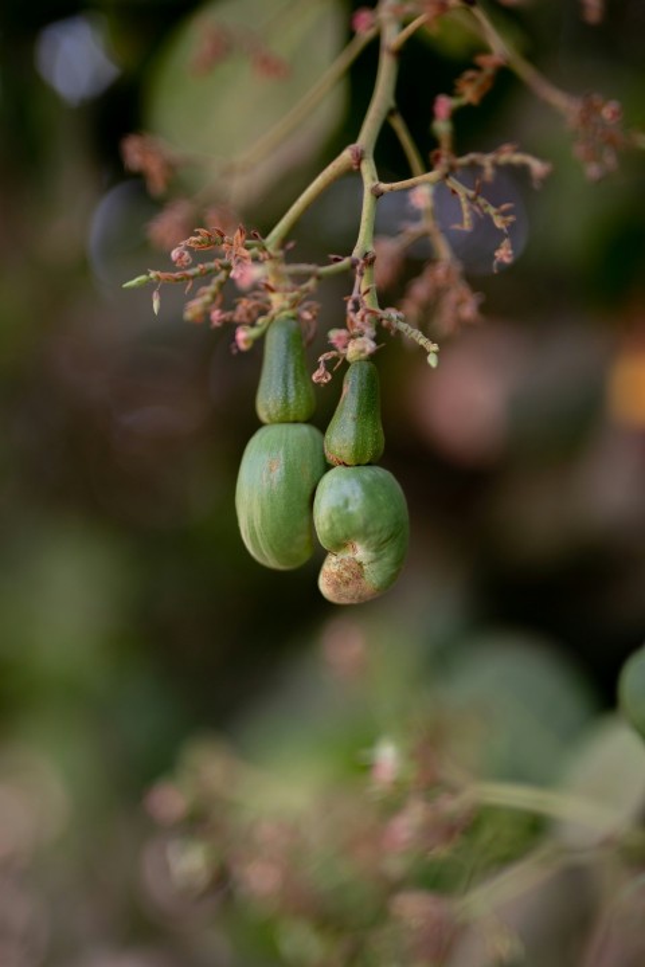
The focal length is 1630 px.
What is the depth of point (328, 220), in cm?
68.3
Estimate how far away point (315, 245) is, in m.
0.695
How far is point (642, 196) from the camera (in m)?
0.635
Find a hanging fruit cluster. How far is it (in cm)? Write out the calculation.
Position in the image: (319, 489)
Endpoints: (278, 317), (354, 602)
Apparent size = √((354 − 278)² + (602 − 317)²) = 295 px
Real size ≈ 7.0 cm
Distance from the camera = focal length × real size / apparent size = 1630 × 7.0 / 295 = 38.7 cm
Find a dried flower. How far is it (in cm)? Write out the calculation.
Position in the image: (148, 161)
Endpoints: (128, 134), (167, 187)
Apparent size = √((167 − 128)² + (187 − 134)²) = 66 px
Real size ≈ 1.9 cm
Distance from the camera = focal length × real size / apparent size = 1630 × 1.9 / 66 = 46.9 cm
